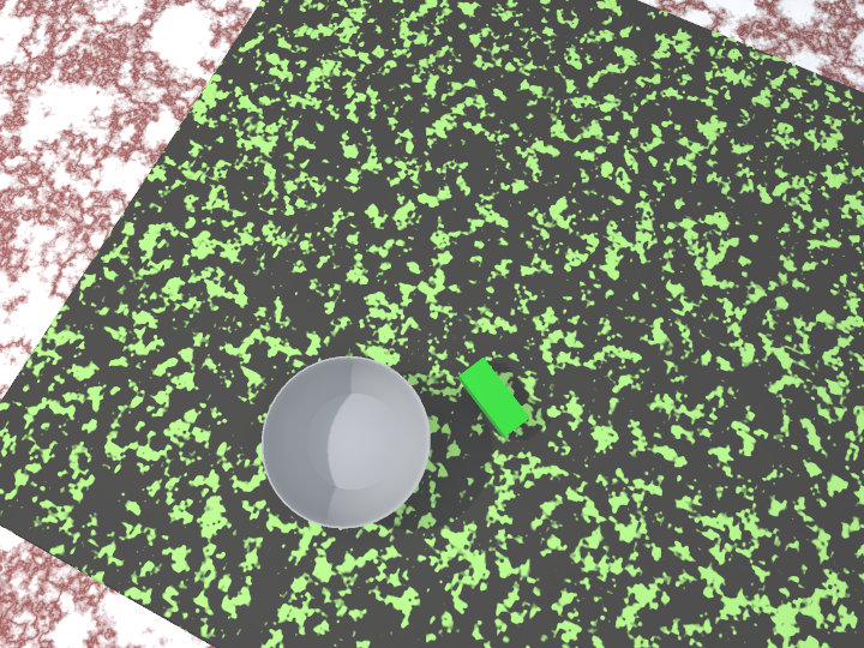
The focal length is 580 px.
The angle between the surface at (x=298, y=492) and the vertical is 27°.
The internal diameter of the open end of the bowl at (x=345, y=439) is 10.5 cm.
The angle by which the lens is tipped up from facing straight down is 12°.
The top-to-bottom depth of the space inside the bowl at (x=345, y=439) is 3.8 cm.
